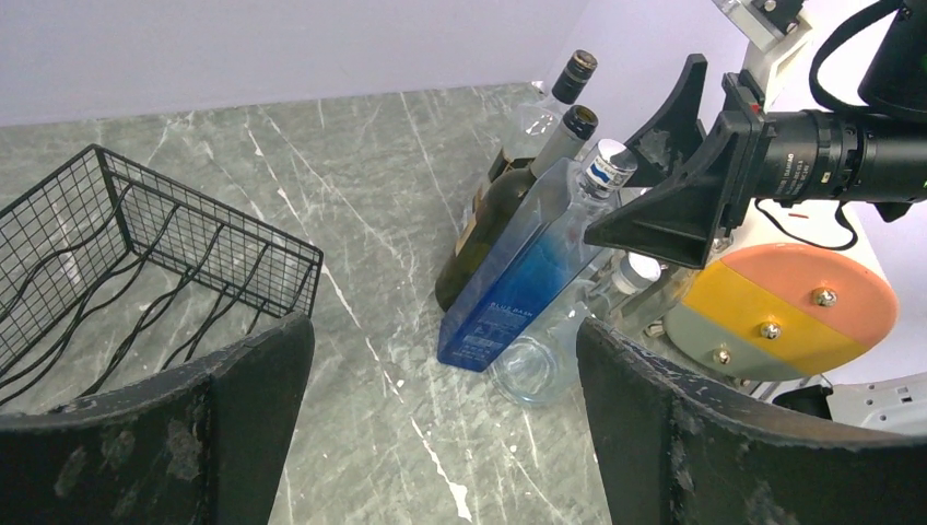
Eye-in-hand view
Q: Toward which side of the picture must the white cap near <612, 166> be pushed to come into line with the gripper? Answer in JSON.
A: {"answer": "left"}
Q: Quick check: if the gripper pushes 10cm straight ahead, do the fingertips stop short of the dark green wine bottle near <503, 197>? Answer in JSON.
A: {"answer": true}
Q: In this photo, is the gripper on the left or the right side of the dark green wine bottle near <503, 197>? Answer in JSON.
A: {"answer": "left"}
